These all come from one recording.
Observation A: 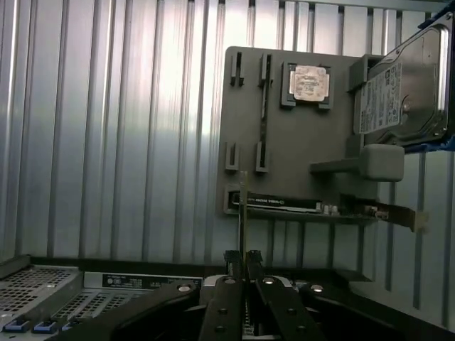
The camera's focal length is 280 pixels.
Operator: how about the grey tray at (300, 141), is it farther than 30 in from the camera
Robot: no
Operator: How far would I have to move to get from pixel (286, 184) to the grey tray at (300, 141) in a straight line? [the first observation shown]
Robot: 2.2 in
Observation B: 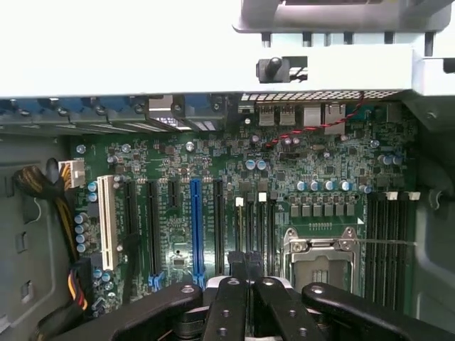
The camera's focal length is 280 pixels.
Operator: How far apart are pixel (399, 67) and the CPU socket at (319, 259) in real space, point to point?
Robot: 8.0 in
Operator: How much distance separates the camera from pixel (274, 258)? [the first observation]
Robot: 14.2 in
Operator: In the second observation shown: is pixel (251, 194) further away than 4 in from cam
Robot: yes
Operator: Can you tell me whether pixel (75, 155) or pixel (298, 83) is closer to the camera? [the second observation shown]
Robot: pixel (298, 83)
